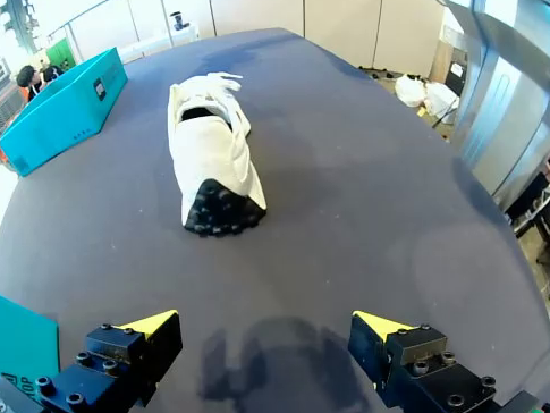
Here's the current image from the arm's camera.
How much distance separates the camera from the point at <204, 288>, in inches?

It's about 8.2 in away.

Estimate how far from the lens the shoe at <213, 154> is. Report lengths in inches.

The shoe at <213, 154> sits about 6.9 in away.

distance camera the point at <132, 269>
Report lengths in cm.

Somewhere near 22.1 cm.

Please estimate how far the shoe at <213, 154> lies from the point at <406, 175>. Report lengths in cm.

Roughly 25.4 cm.

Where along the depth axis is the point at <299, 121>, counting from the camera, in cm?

Its depth is about 36.6 cm.

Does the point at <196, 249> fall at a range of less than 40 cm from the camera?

yes

